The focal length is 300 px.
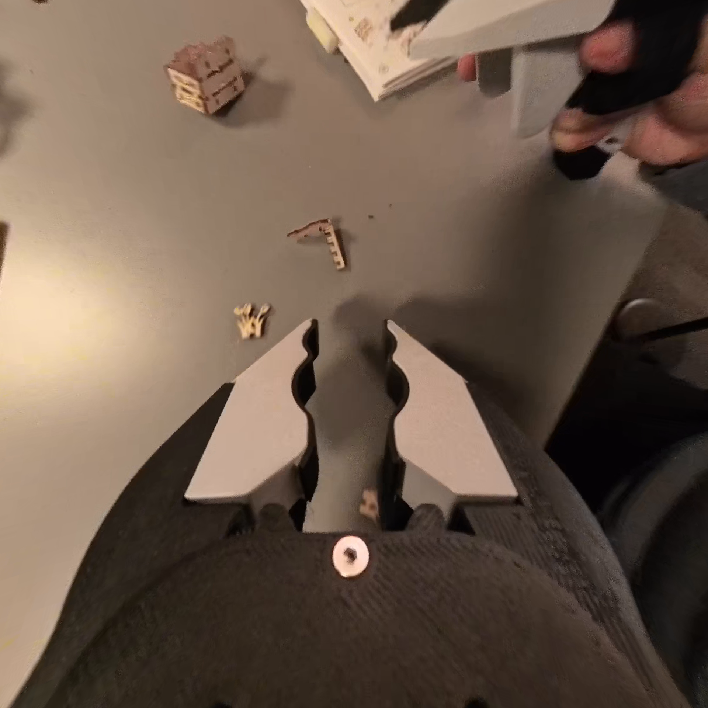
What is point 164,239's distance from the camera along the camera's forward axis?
178mm

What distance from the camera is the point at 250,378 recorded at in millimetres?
96

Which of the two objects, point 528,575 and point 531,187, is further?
point 531,187

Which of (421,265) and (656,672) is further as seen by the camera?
(421,265)

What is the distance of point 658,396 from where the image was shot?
269 millimetres

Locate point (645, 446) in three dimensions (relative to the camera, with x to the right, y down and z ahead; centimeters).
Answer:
(24.0, 7.6, 24.4)

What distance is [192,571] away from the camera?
4.8 centimetres

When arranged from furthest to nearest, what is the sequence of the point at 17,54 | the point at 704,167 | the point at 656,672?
1. the point at 17,54
2. the point at 704,167
3. the point at 656,672

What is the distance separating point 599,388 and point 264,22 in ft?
1.29

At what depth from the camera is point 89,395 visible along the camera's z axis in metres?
0.16

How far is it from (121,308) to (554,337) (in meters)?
0.25

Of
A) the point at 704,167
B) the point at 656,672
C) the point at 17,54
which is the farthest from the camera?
the point at 17,54

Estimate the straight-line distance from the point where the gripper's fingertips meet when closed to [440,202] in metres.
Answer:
0.11

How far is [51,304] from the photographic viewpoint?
0.553ft

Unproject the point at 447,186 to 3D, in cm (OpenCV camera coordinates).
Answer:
(6.1, -10.9, 19.3)

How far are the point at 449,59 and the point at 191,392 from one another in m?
0.28

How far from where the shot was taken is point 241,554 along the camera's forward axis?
0.165 feet

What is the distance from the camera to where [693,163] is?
6.38 inches

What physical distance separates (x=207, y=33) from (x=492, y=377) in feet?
0.98

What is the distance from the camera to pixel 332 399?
0.548ft

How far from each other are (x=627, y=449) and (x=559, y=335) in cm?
15.3

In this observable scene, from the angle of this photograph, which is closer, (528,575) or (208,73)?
(528,575)

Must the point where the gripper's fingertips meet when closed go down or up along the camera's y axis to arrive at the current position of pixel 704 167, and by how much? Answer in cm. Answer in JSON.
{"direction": "up", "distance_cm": 8.5}

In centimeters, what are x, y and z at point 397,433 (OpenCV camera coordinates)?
(1.1, 2.1, 7.7)

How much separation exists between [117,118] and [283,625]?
28.0cm

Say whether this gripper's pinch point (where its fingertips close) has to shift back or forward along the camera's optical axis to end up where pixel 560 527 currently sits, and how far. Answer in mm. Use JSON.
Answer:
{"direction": "back", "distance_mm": 94}

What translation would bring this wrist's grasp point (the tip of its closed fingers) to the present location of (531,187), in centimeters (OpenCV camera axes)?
(11.7, -9.4, 4.4)
